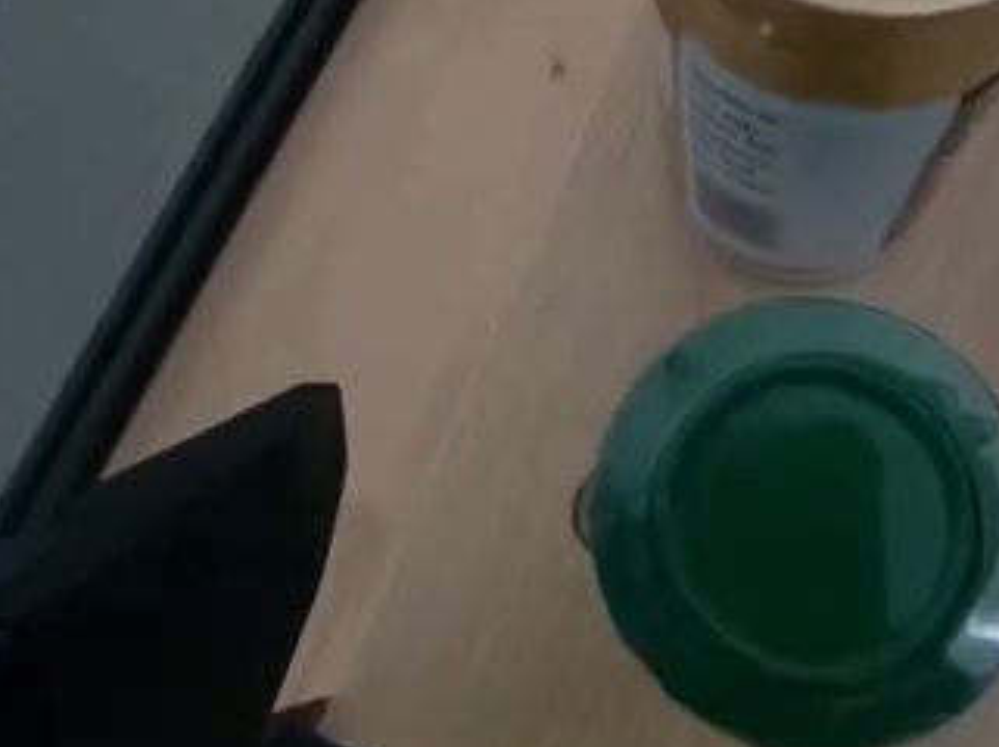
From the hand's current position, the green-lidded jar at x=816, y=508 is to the right.
